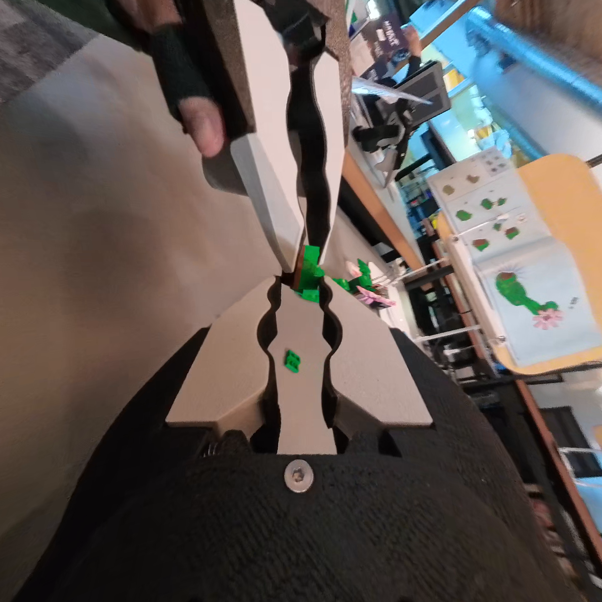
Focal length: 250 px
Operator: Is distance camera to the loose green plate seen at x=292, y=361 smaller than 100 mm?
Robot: nope
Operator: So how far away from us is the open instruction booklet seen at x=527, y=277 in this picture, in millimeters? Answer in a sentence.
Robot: The distance between the lens and the open instruction booklet seen at x=527, y=277 is 421 mm.
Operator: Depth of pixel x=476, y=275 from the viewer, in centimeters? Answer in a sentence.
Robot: From where the picture was taken, pixel x=476, y=275 is about 44.7 cm away.
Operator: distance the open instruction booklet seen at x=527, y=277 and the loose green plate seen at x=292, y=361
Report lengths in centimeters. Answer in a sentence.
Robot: In the real scene, the open instruction booklet seen at x=527, y=277 and the loose green plate seen at x=292, y=361 are separated by 43.7 cm, point to point.
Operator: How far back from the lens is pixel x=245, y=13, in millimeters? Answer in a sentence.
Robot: Along the camera's viewing axis, pixel x=245, y=13 is 86 mm out.
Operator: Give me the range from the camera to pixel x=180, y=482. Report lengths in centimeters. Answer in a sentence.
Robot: From the viewpoint of this photo, pixel x=180, y=482 is 4.9 cm away.
